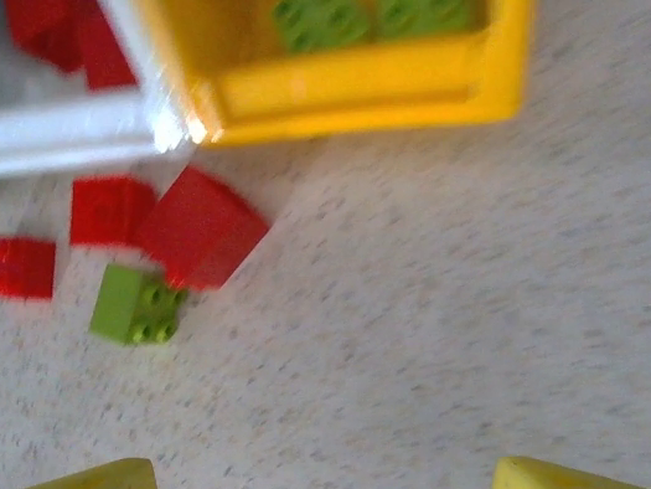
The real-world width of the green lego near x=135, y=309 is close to 3.4 centimeters.
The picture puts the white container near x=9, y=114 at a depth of 20.5 centimeters.
